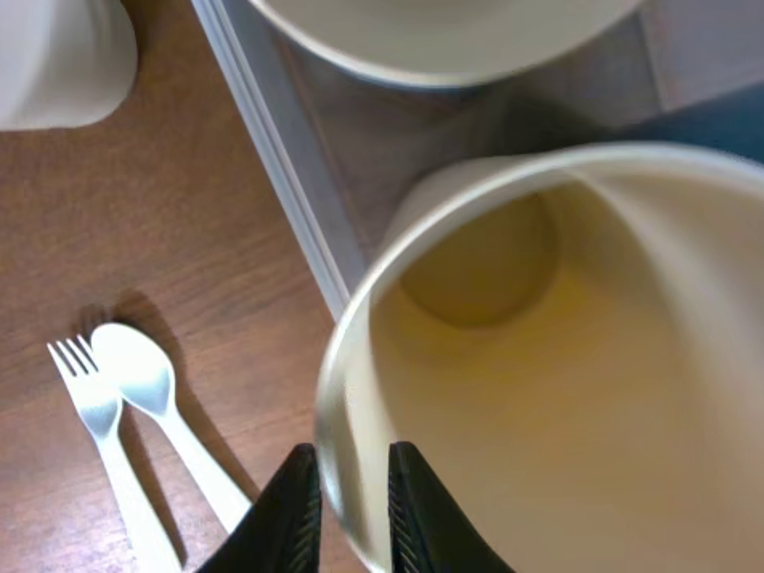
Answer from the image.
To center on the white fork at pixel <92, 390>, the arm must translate left.
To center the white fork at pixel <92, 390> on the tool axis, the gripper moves 14.1 centimeters to the left and 9.8 centimeters down.
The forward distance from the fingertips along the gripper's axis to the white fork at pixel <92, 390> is 14.9 centimeters.
